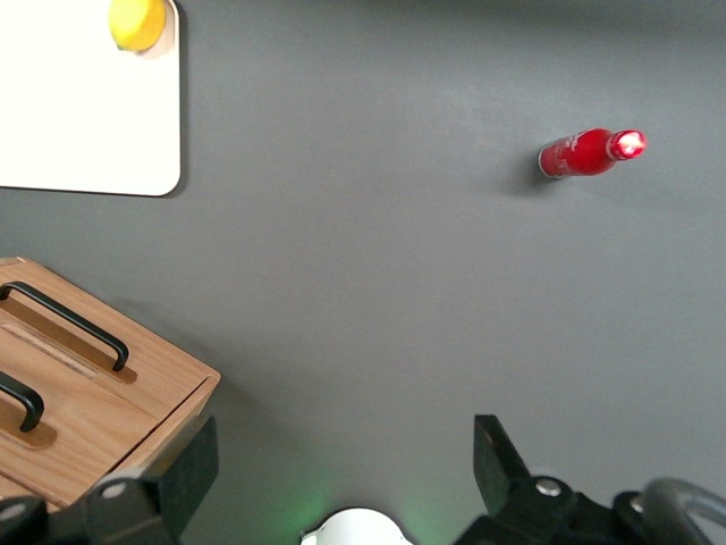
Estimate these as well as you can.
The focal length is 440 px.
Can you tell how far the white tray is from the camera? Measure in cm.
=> 59.0 centimetres
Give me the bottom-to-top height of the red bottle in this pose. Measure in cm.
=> 17.6 centimetres
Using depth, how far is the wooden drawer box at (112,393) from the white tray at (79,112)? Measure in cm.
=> 38.4 centimetres
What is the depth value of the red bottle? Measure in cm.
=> 46.0 centimetres
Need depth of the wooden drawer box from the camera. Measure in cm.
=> 48.5 centimetres
